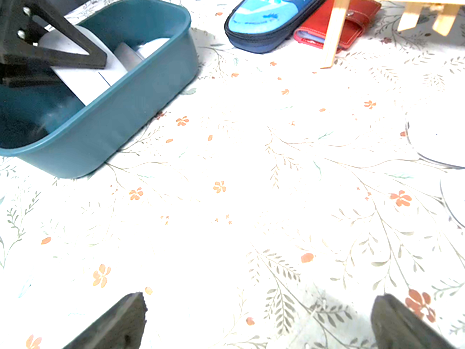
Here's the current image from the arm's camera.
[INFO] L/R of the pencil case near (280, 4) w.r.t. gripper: right
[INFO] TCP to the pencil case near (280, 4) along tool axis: 33.5 cm
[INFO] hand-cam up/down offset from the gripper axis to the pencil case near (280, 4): 13.1 cm up
